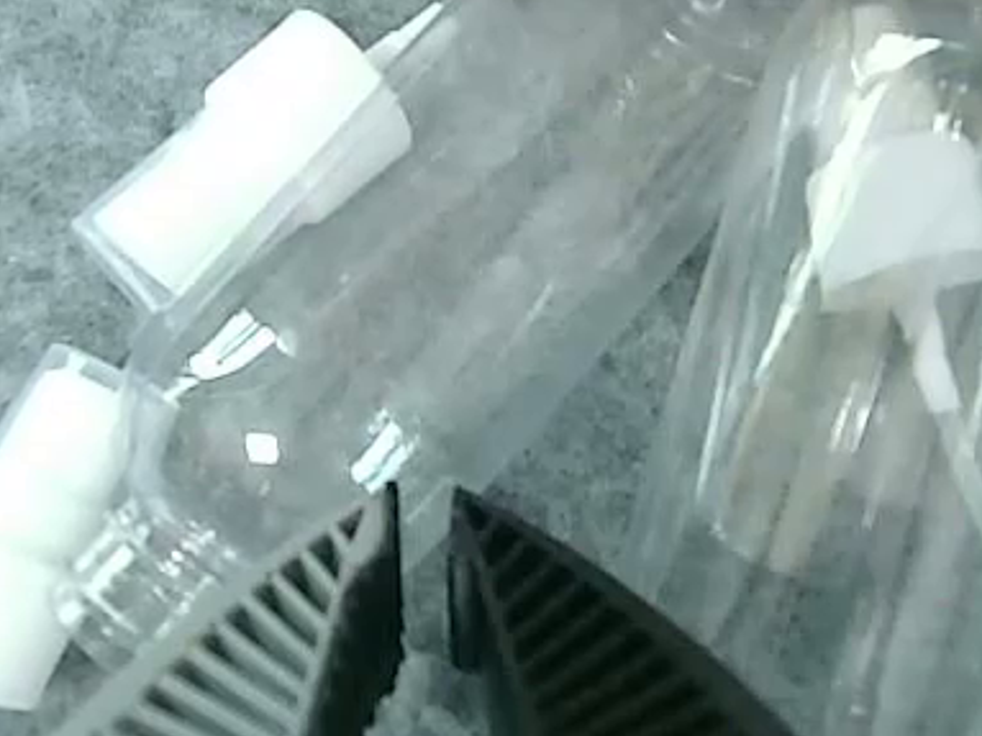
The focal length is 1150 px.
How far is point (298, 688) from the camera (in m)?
0.101
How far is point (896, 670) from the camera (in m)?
0.151
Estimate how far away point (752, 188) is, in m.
0.163
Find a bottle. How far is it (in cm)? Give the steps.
Pixel: (401, 337)
Edges: (313, 159), (562, 393)
Apparent size = sqrt((562 - 313)^2 + (393 - 159)^2) = 342 px
True size: about 4.7 cm
Depth = focal length * true size / apparent size = 1150 * 4.7 / 342 = 15.8 cm
